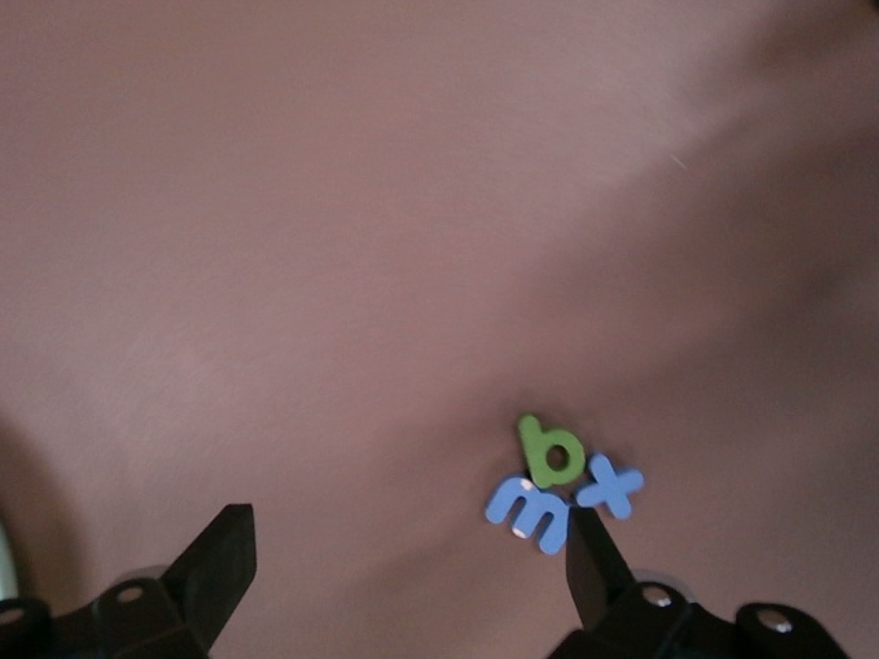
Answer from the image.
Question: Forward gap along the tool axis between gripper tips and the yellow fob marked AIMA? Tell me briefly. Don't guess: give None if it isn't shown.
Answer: None

